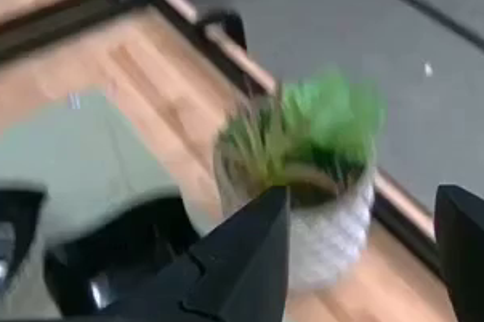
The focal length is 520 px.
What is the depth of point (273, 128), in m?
0.379
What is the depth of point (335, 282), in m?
0.471
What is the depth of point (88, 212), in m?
0.360
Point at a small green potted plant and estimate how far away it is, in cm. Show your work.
Position in the image: (295, 144)
Opposite edges: (214, 168), (372, 187)
Size in pixels = √((372 − 214)² + (187 − 168)²) = 159 px
Real size ≈ 12.2 cm
Depth = focal length × real size ÷ size in pixels = 520 × 12.2 ÷ 159 = 39.9 cm
